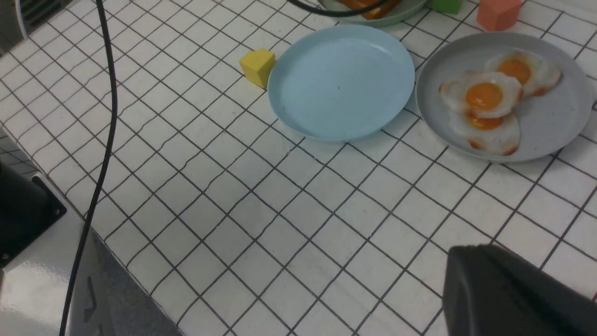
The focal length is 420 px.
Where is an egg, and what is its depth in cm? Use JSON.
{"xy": [537, 73], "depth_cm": 50.0}
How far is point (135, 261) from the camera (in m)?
0.483
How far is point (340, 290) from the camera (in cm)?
42.6
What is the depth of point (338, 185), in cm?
48.6
